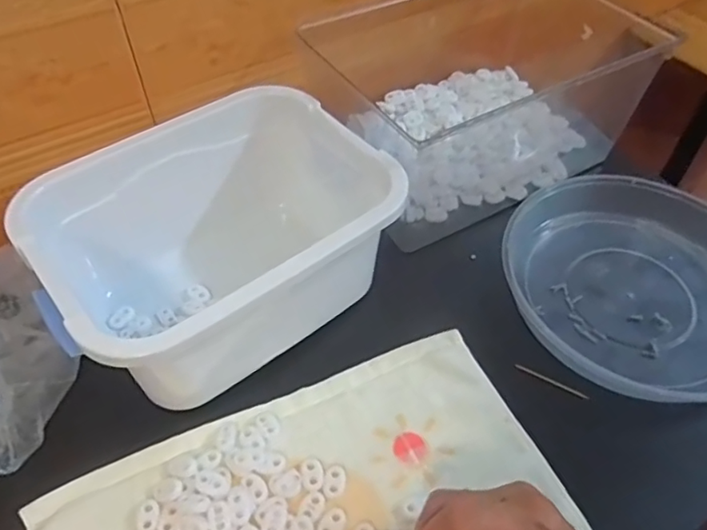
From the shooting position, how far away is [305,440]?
1.363 ft

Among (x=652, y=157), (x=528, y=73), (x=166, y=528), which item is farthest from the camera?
(x=652, y=157)

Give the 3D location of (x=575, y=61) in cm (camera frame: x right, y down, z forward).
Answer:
(30.6, -28.0, 78.9)

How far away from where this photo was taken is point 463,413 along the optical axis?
0.429 m

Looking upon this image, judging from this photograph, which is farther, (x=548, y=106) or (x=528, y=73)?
(x=528, y=73)

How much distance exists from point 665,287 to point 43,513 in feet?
1.739

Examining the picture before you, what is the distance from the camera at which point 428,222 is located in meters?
0.557

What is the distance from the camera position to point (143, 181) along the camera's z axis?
1.636 feet

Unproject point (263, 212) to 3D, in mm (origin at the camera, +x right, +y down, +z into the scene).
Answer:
(-87, -51, 555)

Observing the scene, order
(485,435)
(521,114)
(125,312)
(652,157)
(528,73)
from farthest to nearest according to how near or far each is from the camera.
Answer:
(652,157) → (528,73) → (521,114) → (125,312) → (485,435)

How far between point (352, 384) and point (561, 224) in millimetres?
264

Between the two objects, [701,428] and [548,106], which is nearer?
[701,428]

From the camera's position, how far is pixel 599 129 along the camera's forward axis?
2.115 feet

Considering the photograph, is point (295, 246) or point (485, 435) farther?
point (295, 246)

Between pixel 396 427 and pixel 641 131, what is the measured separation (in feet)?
4.287

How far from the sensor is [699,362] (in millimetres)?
461

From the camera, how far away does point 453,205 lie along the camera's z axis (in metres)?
0.572

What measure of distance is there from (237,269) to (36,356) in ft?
0.614

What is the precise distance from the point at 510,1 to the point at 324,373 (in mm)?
466

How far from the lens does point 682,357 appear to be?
46.6 centimetres

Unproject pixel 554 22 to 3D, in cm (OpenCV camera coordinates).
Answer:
(25.7, -31.0, 73.4)

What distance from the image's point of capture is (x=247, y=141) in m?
0.527

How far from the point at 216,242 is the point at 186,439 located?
198 mm
